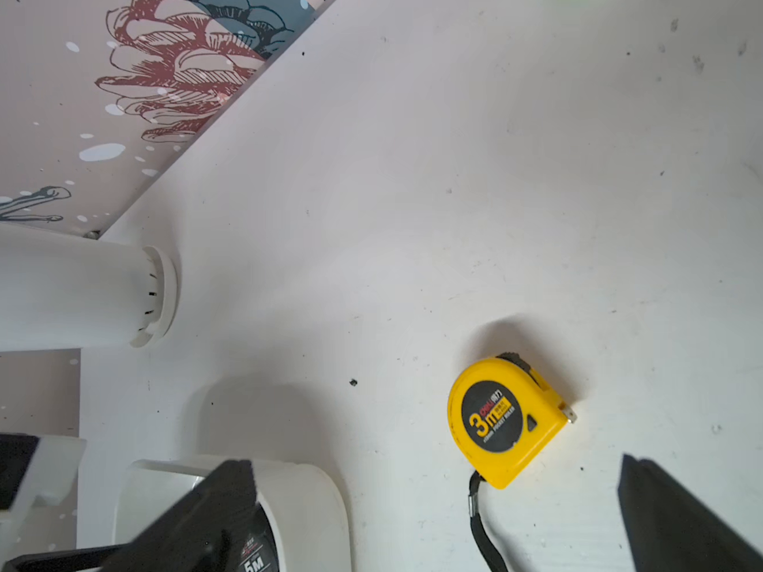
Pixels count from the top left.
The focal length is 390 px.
I need to center on the yellow tape measure. Shift left or right?
=> right
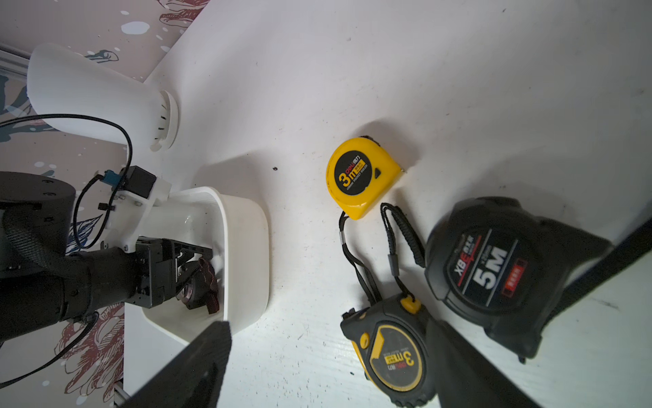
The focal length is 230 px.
I need to center on the black casing at (x=562, y=247). Shift left or right?
=> right
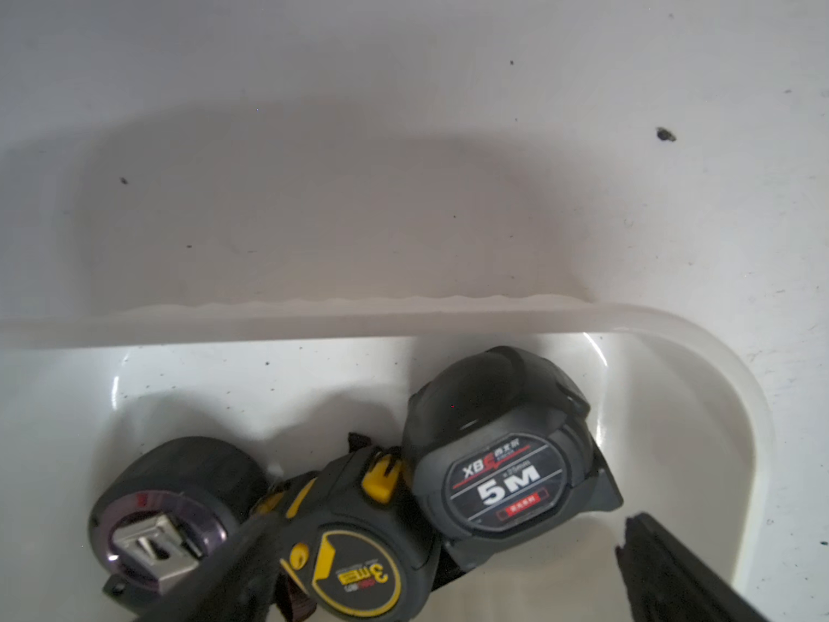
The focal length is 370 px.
I need to center on the black tape measure at (x=507, y=469). Shift left or right?
=> right
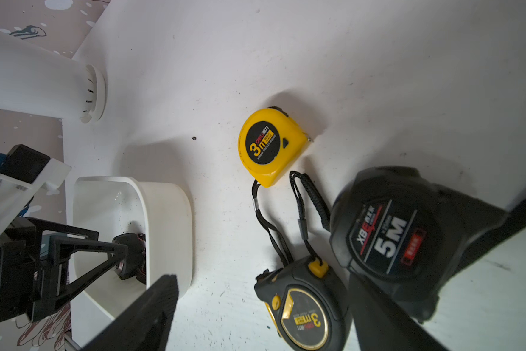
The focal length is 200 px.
I need to center on the black tape measure at (x=303, y=294). Shift left or right?
=> right
